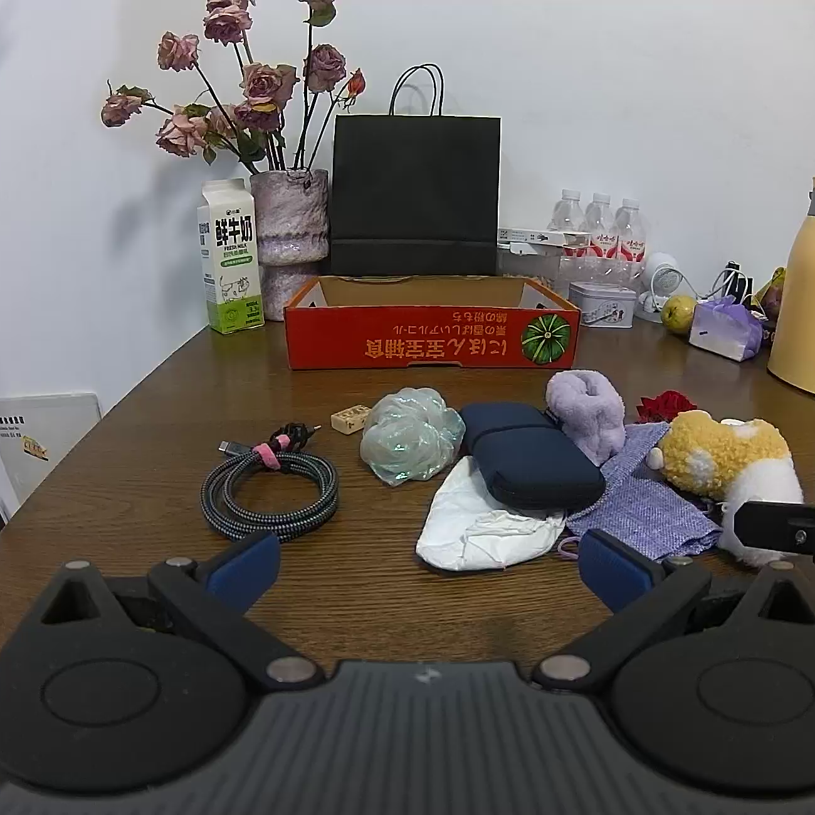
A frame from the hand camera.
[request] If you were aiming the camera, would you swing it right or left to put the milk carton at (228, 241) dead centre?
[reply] Left
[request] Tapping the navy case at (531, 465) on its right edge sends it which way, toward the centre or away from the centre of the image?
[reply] Toward the centre
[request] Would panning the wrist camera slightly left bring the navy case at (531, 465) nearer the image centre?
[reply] No
